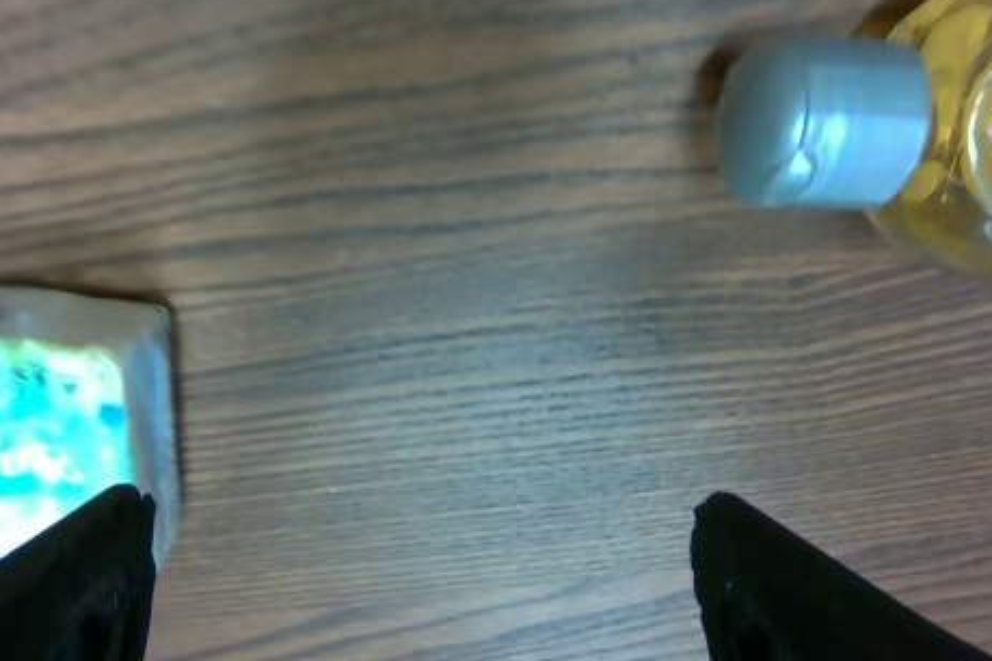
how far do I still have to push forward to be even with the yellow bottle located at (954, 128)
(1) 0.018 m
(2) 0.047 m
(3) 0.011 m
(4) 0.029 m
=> 2
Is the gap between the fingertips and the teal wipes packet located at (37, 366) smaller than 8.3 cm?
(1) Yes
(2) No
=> 2
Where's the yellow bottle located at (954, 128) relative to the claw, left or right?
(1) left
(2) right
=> 2
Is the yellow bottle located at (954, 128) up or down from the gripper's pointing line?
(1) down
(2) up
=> 2
